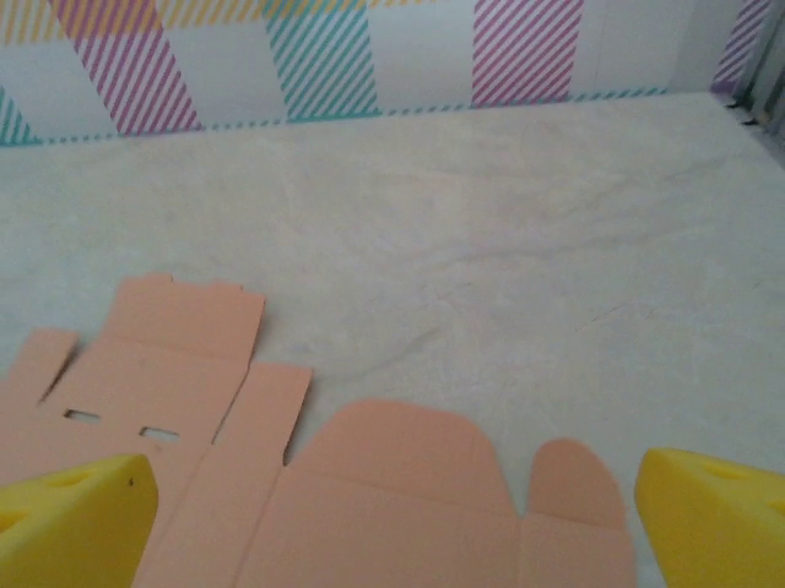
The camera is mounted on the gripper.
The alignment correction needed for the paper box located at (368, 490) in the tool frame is 0.4 in to the left and 3.6 in down.
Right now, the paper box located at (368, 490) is 4.8 in from the gripper tips.
